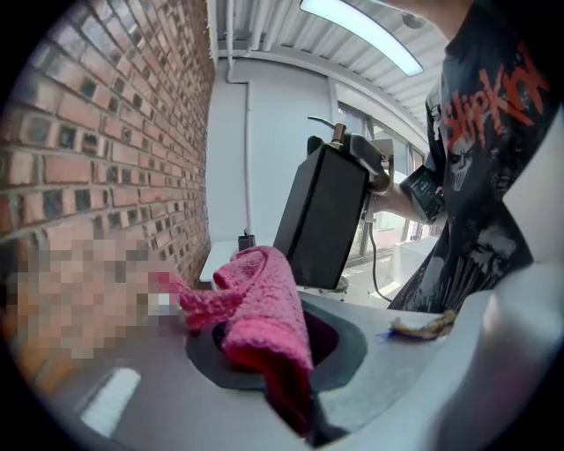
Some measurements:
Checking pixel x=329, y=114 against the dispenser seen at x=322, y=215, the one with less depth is the dispenser seen at x=322, y=215.
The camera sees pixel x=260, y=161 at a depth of 46.4 inches.
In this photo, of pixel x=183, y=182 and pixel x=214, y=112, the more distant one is pixel x=214, y=112.
